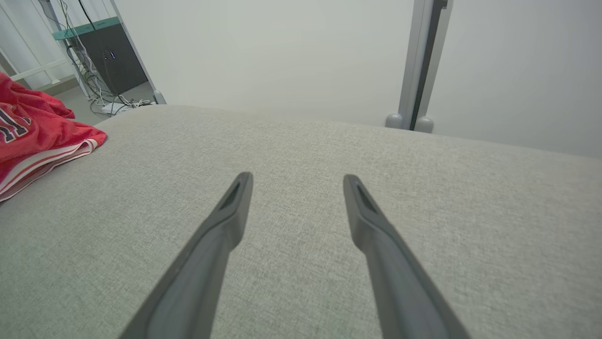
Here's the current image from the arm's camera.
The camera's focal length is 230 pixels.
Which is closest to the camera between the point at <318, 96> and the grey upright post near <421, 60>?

grey upright post near <421, 60>

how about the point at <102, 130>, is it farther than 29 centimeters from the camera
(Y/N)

Y.

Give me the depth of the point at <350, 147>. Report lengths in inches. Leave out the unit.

11.2

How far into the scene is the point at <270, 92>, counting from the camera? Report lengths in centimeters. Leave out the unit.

71.4

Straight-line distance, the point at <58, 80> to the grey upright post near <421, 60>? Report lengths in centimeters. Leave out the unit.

340.5

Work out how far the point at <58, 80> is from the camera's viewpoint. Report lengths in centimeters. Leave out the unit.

228.5

